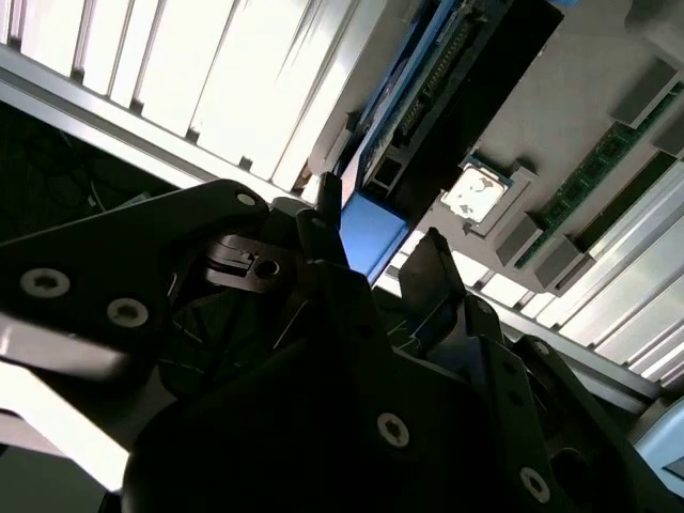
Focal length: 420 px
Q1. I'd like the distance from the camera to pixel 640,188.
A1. 10 in

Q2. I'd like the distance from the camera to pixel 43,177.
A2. 47 in

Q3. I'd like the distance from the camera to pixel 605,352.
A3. 14 in

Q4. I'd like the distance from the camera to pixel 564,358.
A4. 14 in

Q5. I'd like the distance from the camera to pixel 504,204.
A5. 11 in

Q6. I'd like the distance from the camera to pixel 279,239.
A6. 4 in

